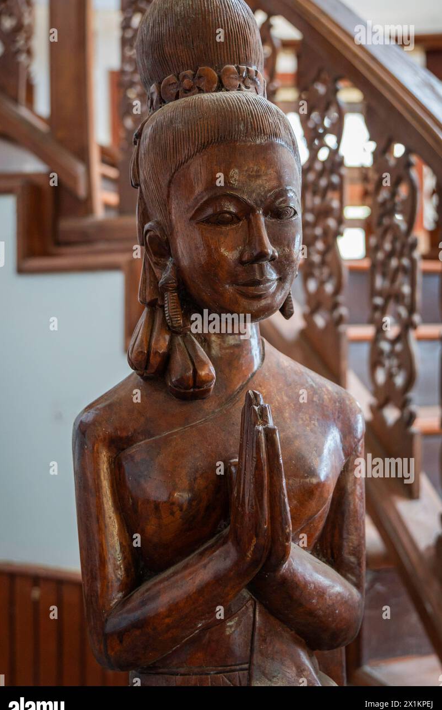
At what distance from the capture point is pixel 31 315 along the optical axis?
258 cm

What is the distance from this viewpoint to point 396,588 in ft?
7.40

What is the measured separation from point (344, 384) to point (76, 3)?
1.58 m

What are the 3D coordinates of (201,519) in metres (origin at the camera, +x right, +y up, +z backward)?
(-0.03, -0.24, -1.17)

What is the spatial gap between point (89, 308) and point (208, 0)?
1.42 m

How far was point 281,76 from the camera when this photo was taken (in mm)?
5840

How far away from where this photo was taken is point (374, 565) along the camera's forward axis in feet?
6.85

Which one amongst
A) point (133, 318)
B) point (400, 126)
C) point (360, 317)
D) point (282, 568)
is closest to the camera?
point (282, 568)

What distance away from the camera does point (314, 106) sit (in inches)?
86.4

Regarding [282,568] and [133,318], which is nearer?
[282,568]

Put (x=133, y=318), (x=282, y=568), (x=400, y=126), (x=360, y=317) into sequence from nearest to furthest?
(x=282, y=568), (x=400, y=126), (x=133, y=318), (x=360, y=317)

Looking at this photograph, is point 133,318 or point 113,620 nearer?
point 113,620

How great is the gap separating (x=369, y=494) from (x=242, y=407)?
964 mm

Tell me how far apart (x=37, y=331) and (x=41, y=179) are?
516 millimetres

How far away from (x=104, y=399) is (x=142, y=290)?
18cm

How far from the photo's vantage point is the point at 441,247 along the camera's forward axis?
1.85 metres

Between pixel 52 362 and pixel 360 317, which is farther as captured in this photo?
pixel 360 317

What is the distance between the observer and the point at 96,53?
5.62m

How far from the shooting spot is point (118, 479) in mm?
1204

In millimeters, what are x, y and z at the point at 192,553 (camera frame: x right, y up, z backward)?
(-41, -286, -1170)

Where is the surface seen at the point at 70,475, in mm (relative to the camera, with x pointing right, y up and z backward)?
(-471, -377, -2533)

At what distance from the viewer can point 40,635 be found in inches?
112

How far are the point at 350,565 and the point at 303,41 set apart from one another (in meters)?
1.44
